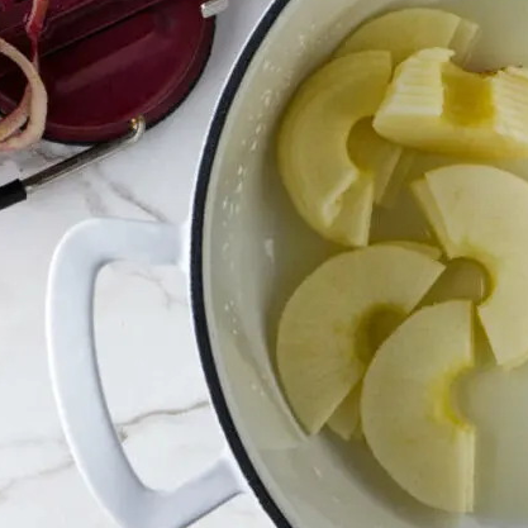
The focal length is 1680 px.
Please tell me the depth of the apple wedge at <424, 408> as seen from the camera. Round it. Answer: 57 cm
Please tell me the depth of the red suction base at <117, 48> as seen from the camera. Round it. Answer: 58 cm
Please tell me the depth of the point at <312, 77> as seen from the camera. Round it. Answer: 57 cm
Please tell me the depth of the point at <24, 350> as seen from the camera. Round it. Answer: 60 cm
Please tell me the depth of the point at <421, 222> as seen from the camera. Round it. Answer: 59 cm
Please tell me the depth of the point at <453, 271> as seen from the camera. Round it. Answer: 60 cm
